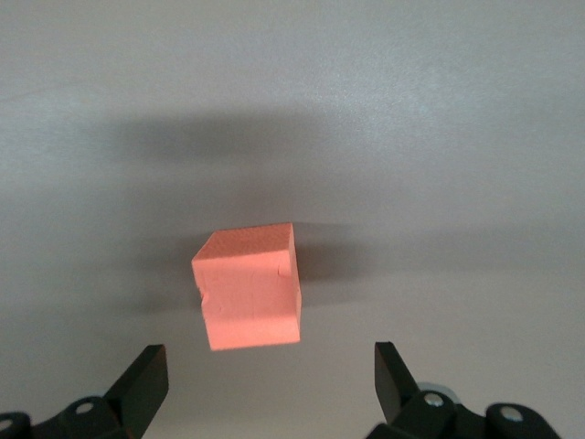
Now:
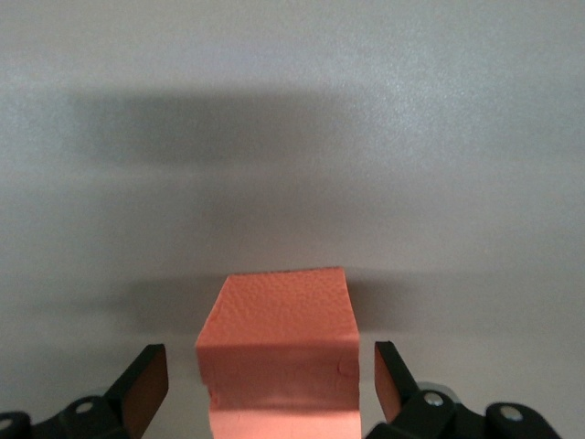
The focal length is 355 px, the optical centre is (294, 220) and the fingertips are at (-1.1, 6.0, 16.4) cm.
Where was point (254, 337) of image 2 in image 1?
[230, 256]
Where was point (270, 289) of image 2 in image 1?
[241, 235]
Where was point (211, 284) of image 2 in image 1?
[202, 238]
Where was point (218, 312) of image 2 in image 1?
[206, 247]
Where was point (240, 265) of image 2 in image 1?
[223, 225]
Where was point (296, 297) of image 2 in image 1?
[257, 238]
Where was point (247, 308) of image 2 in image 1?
[225, 245]
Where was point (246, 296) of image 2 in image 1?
[225, 240]
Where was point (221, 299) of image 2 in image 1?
[209, 242]
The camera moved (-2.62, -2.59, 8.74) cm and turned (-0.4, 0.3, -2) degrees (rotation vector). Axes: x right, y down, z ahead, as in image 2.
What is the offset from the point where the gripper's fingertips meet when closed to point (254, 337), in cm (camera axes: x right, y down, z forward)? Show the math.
In image 1: (230, 256)
Lens distortion: small
With the camera's turn undone = (230, 256) rotated by (0.4, -0.3, 2) degrees = (227, 251)
Parallax in y = 251 − 337 = -86 px
Pixels from centre = 251 − 220 = 31 px
Depth = (focal length × move down − pixels from centre × move ahead) / parallax = (355 × (-2.59) − 31 × 8.74) / (-86) = (-919.45 − 270.94) / (-86) = -1190.39 / (-86) = 13.8 cm
Right of the camera = (x − centre x) × depth / focal length = (254 − 294) × 13.8 / 355 = -1.6 cm
Down from the camera = (y − centre y) × depth / focal length = (337 − 220) × 13.8 / 355 = 4.5 cm
From the fingertips = (right, down, depth) − fingertips = (-1.6, 4.5, 13.8) − (-1.1, 6.0, 16.4) = (-0.5, -1.5, -2.6) cm
Between the fingers? maybe
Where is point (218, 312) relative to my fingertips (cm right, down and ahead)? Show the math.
In image 1: (206, 247)
Lens distortion: small
With the camera's turn undone = (206, 247) rotated by (0.4, -0.3, 2) degrees = (203, 241)
Parallax in y = 241 − 312 = -71 px
Pixels from centre = 241 − 220 = 21 px
Depth = (focal length × move down − pixels from centre × move ahead) / parallax = (355 × (-2.59) − 21 × 8.74) / (-71) = (-919.45 − 183.54) / (-71) = -1102.99 / (-71) = 15.5 cm
Right of the camera = (x − centre x) × depth / focal length = (218 − 294) × 15.5 / 355 = -3.3 cm
Down from the camera = (y − centre y) × depth / focal length = (312 − 220) × 15.5 / 355 = 4.0 cm
From the fingertips = (right, down, depth) − fingertips = (-3.3, 4.0, 15.5) − (-1.1, 6.0, 16.4) = (-2.2, -2.0, -0.9) cm
Between the fingers? no
